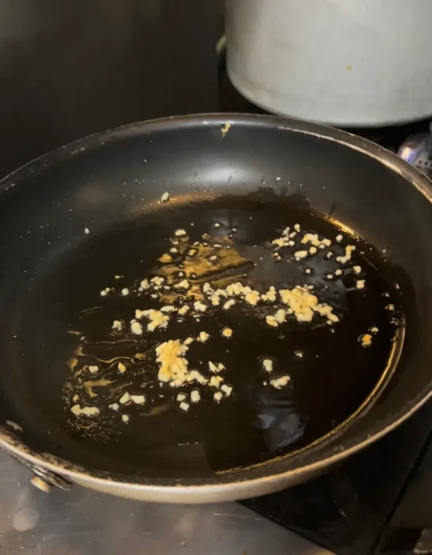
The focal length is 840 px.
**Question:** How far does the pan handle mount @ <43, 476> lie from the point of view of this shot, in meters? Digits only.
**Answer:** 0.439

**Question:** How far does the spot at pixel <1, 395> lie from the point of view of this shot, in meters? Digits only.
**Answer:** 0.493

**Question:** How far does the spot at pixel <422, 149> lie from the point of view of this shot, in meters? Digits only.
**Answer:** 0.584

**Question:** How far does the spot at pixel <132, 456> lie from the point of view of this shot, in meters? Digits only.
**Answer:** 0.467

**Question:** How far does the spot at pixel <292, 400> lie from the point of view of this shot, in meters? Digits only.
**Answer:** 0.484

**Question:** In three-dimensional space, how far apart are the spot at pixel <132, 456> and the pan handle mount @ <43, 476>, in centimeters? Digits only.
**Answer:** 5.2

